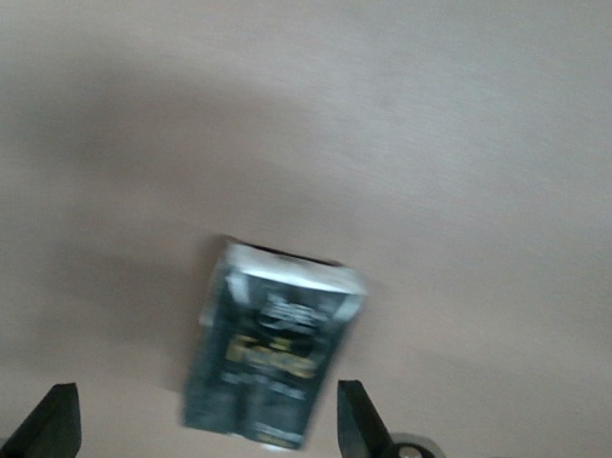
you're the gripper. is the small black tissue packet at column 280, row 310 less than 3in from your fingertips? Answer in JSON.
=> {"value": true}
